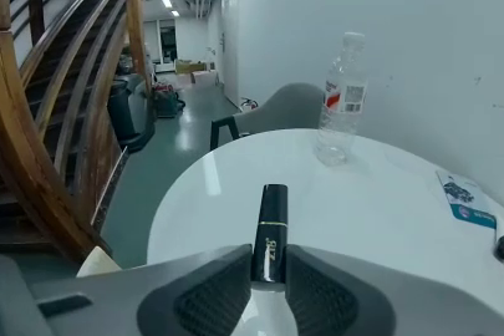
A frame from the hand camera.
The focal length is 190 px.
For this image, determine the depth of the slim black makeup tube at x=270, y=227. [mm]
122 millimetres

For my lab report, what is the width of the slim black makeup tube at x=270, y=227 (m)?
0.020 metres

